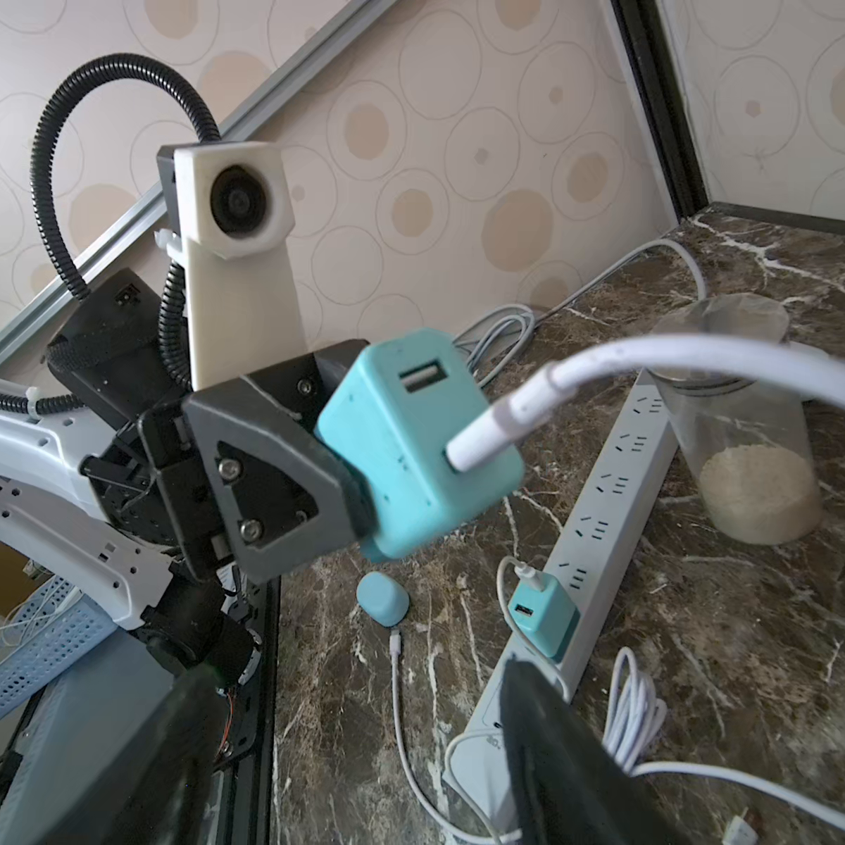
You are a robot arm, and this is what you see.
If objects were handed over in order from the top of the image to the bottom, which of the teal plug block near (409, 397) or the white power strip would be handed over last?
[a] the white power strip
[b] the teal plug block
a
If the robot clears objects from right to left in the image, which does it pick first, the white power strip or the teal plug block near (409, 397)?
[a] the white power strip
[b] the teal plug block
a
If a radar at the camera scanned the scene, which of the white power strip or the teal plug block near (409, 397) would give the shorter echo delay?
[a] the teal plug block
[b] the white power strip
a
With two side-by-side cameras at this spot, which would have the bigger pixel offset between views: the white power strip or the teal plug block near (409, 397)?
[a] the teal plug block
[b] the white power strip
a
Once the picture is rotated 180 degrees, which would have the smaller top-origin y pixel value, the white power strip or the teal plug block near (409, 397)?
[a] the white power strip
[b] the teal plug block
a
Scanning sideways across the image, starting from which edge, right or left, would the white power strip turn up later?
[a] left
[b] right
a
